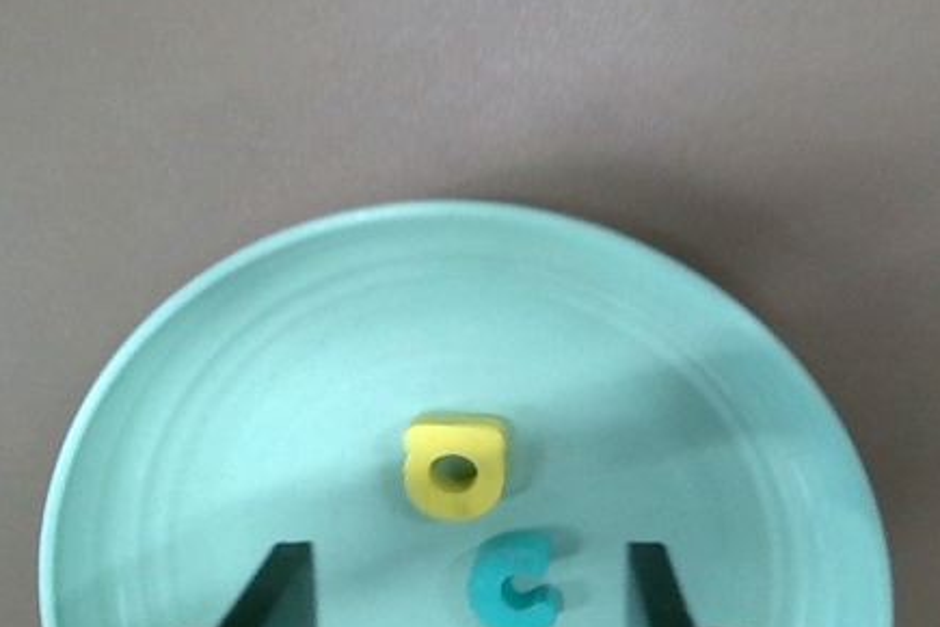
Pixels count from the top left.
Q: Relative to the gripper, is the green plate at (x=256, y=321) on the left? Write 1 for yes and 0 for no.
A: 1
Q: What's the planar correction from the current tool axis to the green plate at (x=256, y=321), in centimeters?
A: 5.2 centimeters left / 4.6 centimeters up
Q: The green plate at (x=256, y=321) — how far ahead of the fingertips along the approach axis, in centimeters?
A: 3.6 centimeters
